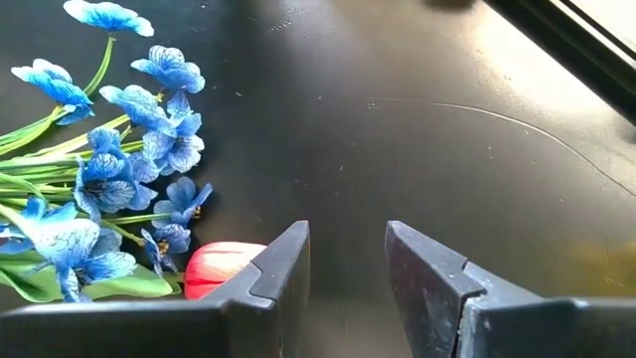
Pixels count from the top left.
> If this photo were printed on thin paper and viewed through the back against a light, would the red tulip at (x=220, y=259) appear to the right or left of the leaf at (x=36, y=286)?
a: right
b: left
b
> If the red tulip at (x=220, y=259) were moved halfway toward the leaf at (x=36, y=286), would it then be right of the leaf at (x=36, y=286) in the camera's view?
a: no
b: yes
b
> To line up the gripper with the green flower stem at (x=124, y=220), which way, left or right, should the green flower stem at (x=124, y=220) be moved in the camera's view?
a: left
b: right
b
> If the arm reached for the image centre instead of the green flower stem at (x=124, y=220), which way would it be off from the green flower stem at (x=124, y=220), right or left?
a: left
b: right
b
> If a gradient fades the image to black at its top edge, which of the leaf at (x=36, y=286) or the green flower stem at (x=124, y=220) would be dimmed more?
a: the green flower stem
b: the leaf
a
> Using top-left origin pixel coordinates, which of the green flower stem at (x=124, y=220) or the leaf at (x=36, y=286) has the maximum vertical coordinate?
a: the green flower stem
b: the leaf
b
